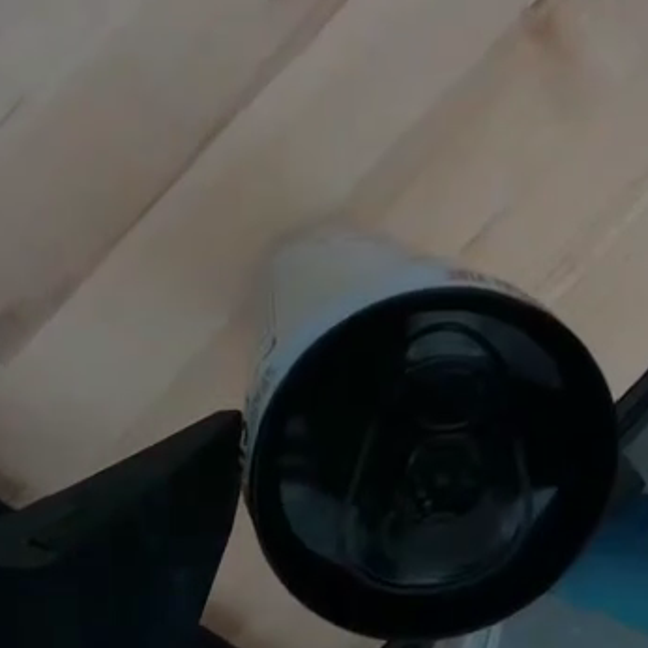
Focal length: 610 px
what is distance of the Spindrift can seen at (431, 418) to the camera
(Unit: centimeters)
9.4

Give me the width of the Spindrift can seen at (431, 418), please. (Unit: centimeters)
5.6

